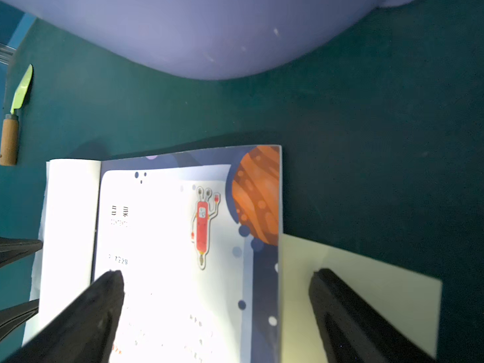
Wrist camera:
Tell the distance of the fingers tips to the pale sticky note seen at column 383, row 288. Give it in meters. Roughly 0.068 meters.
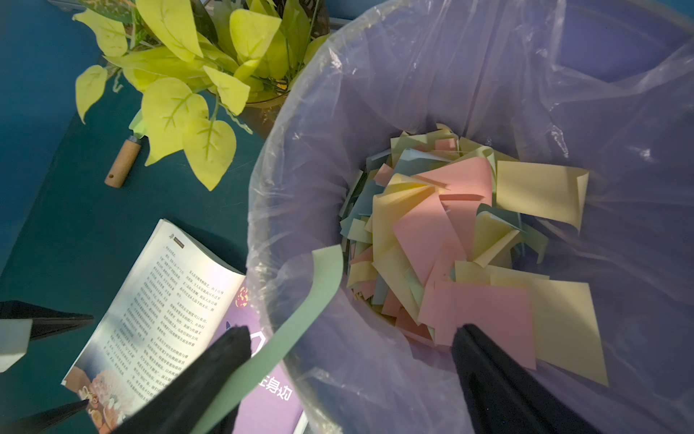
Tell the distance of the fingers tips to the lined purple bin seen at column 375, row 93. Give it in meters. Roughly 0.148 meters.
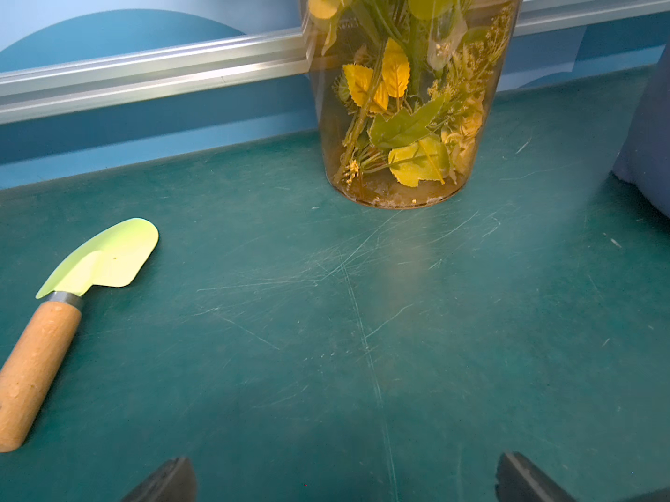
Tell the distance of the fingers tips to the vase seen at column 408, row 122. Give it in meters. Roughly 0.190 meters.
